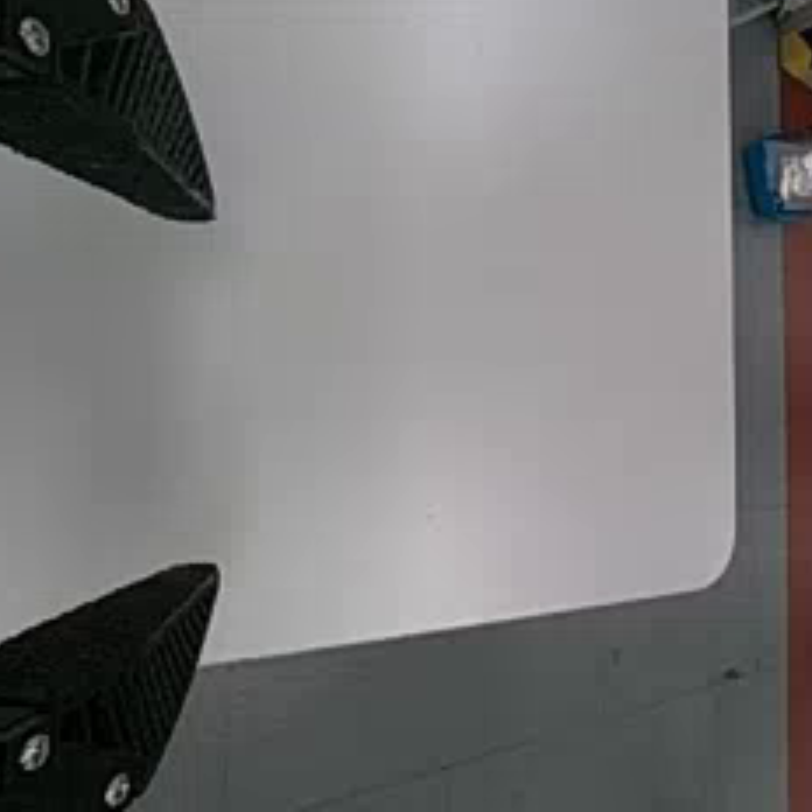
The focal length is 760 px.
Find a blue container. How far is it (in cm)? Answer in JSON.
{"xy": [768, 180], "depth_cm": 202.9}
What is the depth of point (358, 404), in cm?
30.6
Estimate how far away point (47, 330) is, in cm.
23.4
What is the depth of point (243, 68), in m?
0.281
